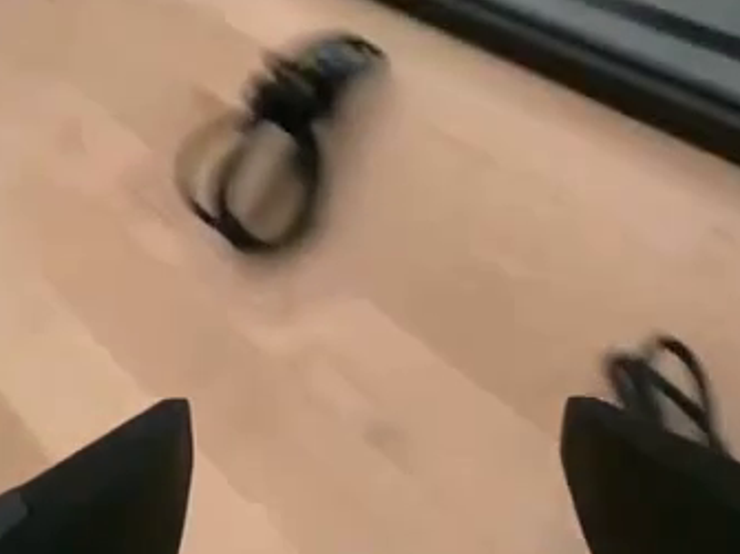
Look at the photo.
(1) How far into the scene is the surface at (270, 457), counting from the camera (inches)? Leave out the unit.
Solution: 10
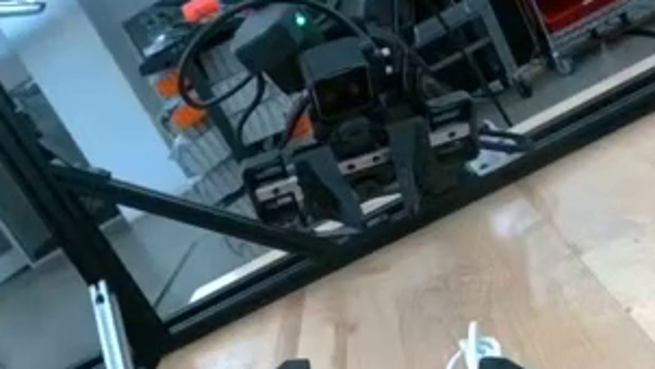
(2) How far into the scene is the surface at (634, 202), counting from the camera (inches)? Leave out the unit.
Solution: 20
